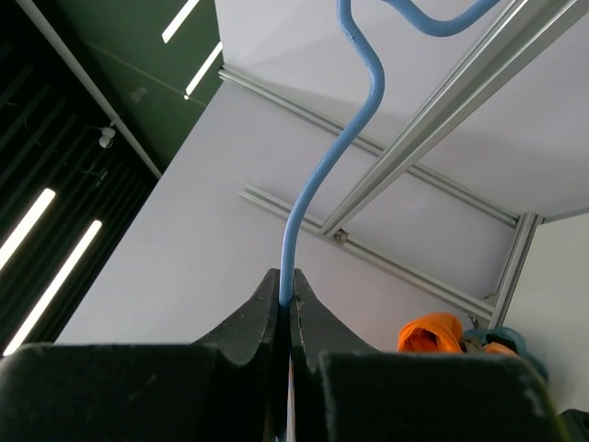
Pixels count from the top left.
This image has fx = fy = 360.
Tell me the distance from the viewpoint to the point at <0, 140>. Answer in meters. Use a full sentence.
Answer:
The point at <0, 140> is at a depth of 2.051 m.
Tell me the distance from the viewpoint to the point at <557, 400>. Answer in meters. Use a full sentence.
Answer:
The point at <557, 400> is at a depth of 0.626 m.
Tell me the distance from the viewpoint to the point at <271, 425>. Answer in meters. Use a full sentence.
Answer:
The point at <271, 425> is at a depth of 0.066 m.
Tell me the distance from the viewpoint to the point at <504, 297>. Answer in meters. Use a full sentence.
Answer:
The point at <504, 297> is at a depth of 0.881 m.
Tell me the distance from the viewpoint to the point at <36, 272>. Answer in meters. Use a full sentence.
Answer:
The point at <36, 272> is at a depth of 2.670 m.
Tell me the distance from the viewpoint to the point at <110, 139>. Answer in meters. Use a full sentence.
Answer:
The point at <110, 139> is at a depth of 2.481 m.
